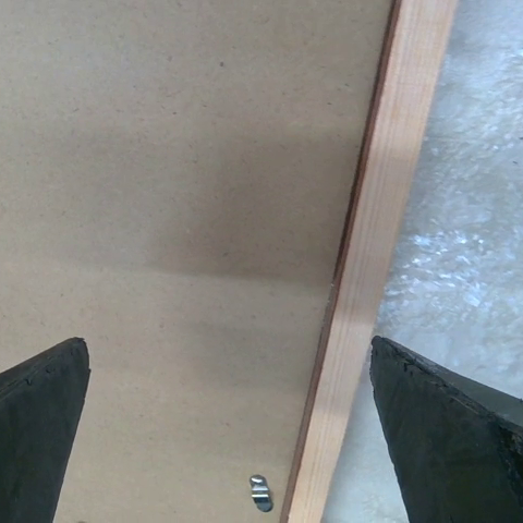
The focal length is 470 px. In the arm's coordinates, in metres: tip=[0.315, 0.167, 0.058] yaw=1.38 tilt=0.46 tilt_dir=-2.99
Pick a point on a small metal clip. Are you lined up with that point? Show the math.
Small metal clip: at (262, 500)
Going straight down, the gripper lands at: (246, 296)
Offset right in the picture ≈ 0.008 m
Offset up in the picture ≈ -0.111 m
Picture right, in the arm's axes = (cos(yaw), sin(yaw)) = (cos(1.38), sin(1.38)) = (0.190, 0.982)
Picture up, in the arm's axes = (-sin(yaw), cos(yaw)) = (-0.982, 0.190)
Move = offset right × picture right + offset up × picture up = 0.008 × (0.190, 0.982) + (-0.111) × (-0.982, 0.190) = (0.111, -0.013) m
Target = tip + move = (0.315, 0.167) + (0.111, -0.013) = (0.426, 0.154) m
Distance to move = √(0.111² + (-0.013)²) = 0.112 m
Lined up (within 0.02 m)? 0.112 ≥ 0.02, so no
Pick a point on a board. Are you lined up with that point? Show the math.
Board: at (63, 168)
Going straight down, the gripper lands at: (246, 296)
Offset right in the picture ≈ -0.068 m
Offset up in the picture ≈ 0.048 m
Picture right, in the arm's axes = (cos(yaw), sin(yaw)) = (cos(1.38), sin(1.38)) = (0.190, 0.982)
Picture up, in the arm's axes = (-sin(yaw), cos(yaw)) = (-0.982, 0.190)
Move = offset right × picture right + offset up × picture up = -0.068 × (0.190, 0.982) + 0.048 × (-0.982, 0.190) = (-0.060, -0.058) m
Target = tip + move = (0.315, 0.167) + (-0.060, -0.058) = (0.255, 0.109) m
Distance to move = √((-0.060)² + (-0.058)²) = 0.083 m
Lined up (within 0.02 m)? 0.083 ≥ 0.02, so no
